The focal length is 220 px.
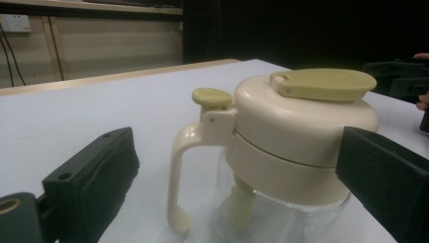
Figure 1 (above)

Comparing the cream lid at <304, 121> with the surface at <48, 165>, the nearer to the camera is the cream lid at <304, 121>.
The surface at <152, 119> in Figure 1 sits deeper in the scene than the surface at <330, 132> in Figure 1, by 221 millimetres.
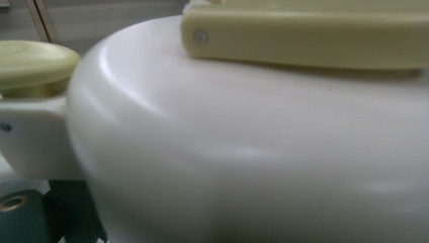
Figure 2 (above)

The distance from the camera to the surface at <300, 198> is 37 millimetres.
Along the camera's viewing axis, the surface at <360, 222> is 36 millimetres out.
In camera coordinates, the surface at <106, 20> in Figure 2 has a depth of 1193 millimetres.
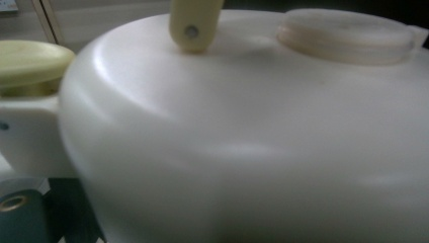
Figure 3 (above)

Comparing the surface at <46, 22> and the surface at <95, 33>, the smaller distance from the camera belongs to the surface at <46, 22>.
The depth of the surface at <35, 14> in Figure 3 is 1002 millimetres.
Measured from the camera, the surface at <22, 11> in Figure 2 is 971 millimetres away.
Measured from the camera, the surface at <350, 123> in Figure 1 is 101 millimetres away.
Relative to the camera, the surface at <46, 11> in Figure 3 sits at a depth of 1023 millimetres.
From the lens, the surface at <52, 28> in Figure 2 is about 1071 millimetres away.
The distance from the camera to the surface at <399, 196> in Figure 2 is 35 millimetres.
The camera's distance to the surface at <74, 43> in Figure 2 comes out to 1155 millimetres.
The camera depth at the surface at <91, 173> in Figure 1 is 63 millimetres.
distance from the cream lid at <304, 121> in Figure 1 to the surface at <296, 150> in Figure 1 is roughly 14 millimetres
